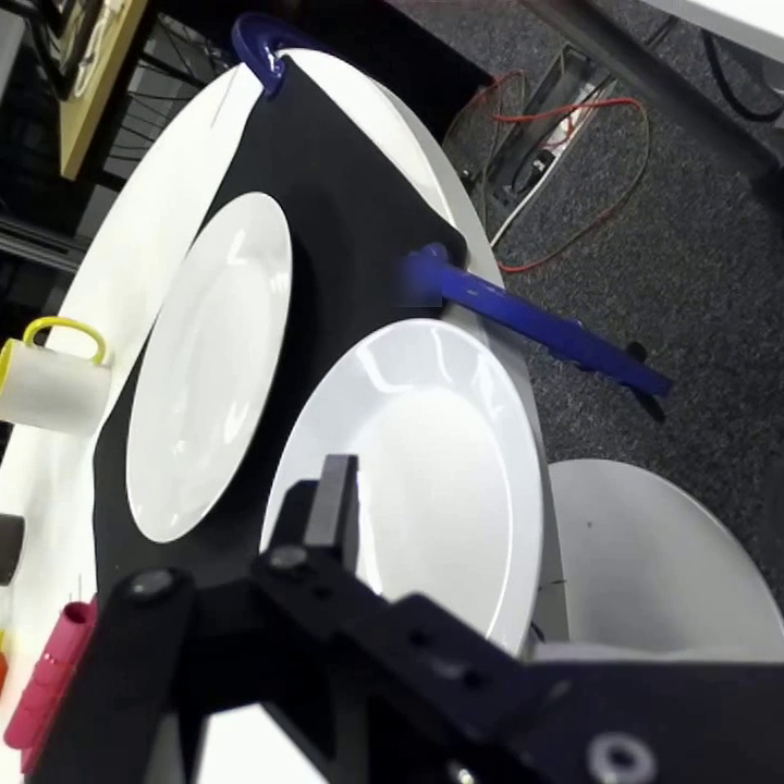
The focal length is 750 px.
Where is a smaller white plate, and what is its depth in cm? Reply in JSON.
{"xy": [219, 328], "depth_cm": 52.3}
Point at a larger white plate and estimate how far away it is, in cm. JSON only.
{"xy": [412, 406], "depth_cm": 33.7}
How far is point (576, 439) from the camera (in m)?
1.23
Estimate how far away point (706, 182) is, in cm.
114.7
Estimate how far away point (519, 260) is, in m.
1.46
